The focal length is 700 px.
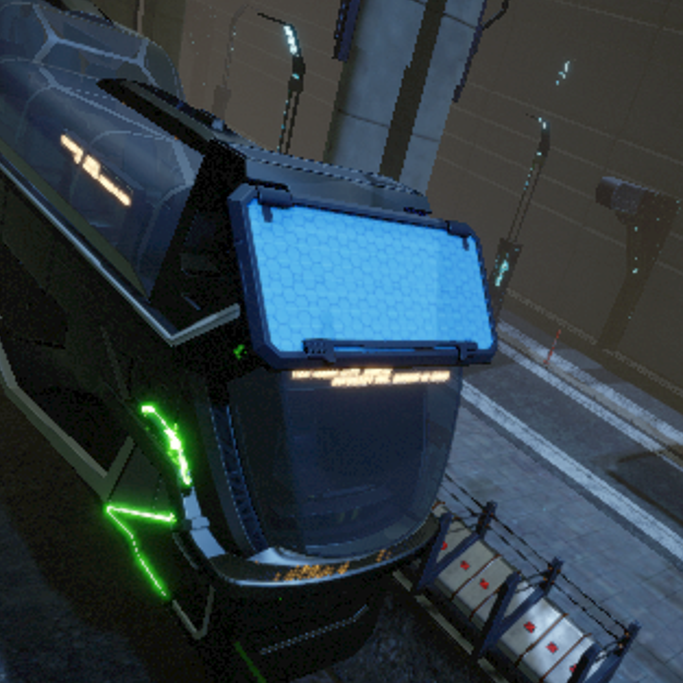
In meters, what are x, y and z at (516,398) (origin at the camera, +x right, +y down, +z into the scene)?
(4.09, 1.32, 15.87)

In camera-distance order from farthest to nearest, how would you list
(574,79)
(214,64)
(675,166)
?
1. (214,64)
2. (574,79)
3. (675,166)

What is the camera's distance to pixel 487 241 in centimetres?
2697

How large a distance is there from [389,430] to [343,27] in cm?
687

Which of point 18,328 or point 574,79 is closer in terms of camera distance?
point 18,328

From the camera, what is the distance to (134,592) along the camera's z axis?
927 centimetres

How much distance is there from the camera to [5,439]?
1186 centimetres

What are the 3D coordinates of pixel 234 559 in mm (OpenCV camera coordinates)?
(-900, 1909, 6118)

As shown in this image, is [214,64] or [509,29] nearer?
[509,29]

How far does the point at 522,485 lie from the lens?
1201 cm

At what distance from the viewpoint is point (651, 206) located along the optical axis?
19599 mm

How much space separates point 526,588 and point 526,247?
1942 centimetres

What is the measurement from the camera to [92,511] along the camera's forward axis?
1064 cm

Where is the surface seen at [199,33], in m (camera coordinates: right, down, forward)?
(-6.80, -15.66, 42.24)

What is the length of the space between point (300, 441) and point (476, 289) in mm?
2330

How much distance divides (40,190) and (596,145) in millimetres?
18836

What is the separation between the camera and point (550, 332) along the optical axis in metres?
21.9

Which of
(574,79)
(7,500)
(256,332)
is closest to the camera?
(256,332)

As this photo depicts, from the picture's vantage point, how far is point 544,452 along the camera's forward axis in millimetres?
13501

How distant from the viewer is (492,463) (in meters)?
12.5

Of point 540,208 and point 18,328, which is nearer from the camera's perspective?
point 18,328

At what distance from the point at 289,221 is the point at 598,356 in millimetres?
17426

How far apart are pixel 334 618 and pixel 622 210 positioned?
15.4 m
